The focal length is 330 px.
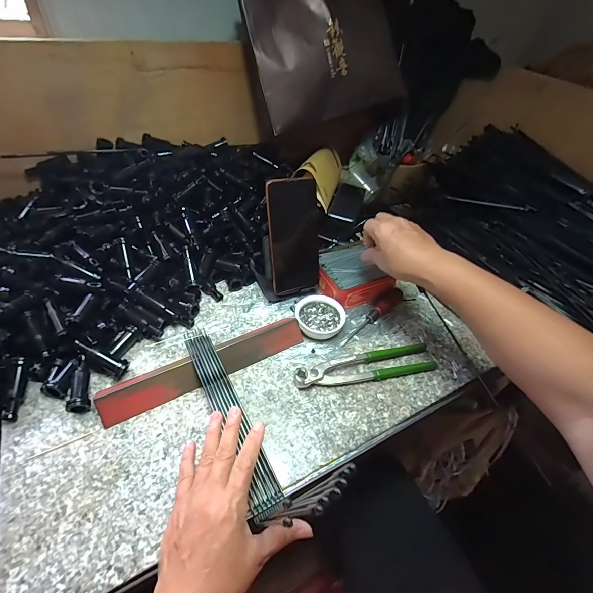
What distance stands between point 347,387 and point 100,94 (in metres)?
0.606

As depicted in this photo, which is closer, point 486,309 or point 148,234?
point 486,309

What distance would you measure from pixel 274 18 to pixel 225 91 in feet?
0.474

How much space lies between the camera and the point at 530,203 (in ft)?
1.929

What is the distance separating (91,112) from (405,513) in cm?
87.0

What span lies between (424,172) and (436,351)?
0.451 m

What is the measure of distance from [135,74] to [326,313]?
499 mm

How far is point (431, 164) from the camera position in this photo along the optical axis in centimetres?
75.0

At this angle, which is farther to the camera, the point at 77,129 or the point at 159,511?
the point at 77,129

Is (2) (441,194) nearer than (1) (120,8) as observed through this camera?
No

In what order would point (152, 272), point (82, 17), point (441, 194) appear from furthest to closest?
point (441, 194), point (82, 17), point (152, 272)

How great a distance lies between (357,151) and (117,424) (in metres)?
0.727

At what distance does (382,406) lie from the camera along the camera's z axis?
0.420m

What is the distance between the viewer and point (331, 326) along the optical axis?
0.489m

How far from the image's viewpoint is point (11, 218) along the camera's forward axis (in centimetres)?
52.2

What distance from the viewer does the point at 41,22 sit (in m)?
0.523

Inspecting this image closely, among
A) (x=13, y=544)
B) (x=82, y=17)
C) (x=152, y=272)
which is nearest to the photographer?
(x=13, y=544)

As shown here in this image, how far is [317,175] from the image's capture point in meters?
0.631

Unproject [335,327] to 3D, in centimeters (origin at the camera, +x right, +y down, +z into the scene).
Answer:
(5.8, 4.6, 48.8)

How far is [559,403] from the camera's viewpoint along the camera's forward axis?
30.5 cm

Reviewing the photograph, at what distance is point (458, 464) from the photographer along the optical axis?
2.869ft

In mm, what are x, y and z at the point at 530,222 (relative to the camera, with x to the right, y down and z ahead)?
(407, -129, 573)

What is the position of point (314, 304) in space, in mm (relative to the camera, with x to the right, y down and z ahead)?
(29, 12, 515)
